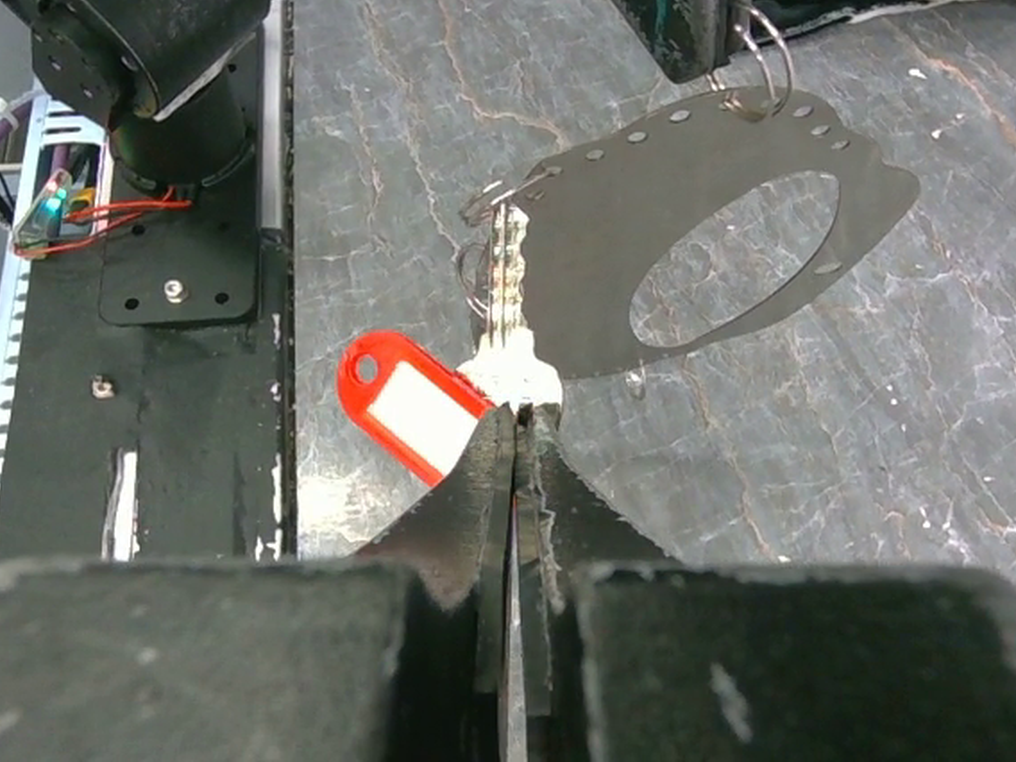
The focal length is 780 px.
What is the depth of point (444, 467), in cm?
15.5
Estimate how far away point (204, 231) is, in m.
0.373
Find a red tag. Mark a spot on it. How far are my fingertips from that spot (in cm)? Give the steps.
Where the fingertips would meet: at (515, 422), depth: about 15.0 cm
Red tag: at (410, 408), depth: about 15.8 cm
Ahead = object depth - fingertip depth = 15.8 - 15.0 = 0.8 cm
Right of the fingertips: about -2.1 cm
Down from the fingertips: about -0.2 cm
Total distance = sqrt(ahead^2 + right^2 + down^2) = sqrt(0.8^2 + (-2.1)^2 + (-0.2)^2) = 2.3 cm
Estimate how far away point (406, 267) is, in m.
0.386
